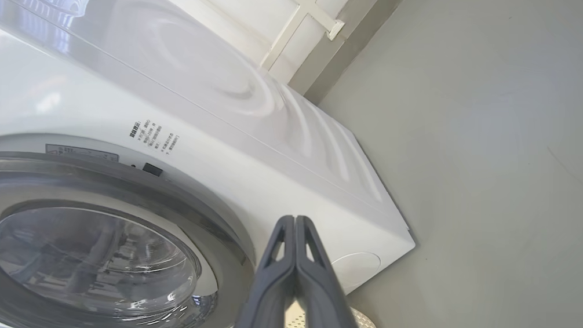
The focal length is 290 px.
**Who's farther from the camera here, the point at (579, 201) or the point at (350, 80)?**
The more distant is the point at (350, 80).

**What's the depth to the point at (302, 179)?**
Depth: 37.3 cm.

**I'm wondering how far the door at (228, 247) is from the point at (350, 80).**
75.8 cm

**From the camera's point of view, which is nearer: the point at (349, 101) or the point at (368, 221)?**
The point at (368, 221) is closest.

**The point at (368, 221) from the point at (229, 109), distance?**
Roughly 25.8 cm in a straight line.

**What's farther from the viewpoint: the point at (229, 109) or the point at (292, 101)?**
It would be the point at (292, 101).

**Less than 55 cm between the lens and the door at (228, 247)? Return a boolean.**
true

